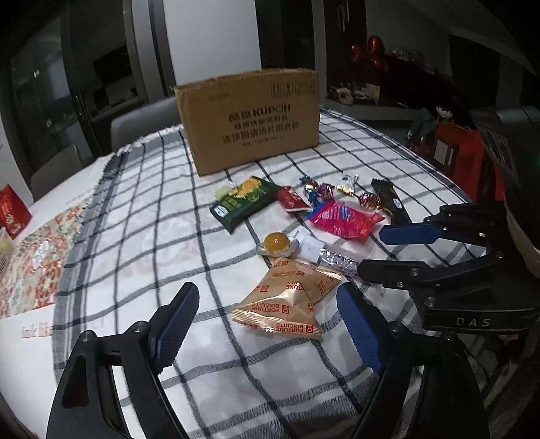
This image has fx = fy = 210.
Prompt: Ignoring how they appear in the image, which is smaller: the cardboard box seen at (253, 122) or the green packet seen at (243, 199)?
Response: green packet

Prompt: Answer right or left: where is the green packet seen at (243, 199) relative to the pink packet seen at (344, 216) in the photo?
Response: left

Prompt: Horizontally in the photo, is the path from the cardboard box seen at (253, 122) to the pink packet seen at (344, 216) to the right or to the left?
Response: right

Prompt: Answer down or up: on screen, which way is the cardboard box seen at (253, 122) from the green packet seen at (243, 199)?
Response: up

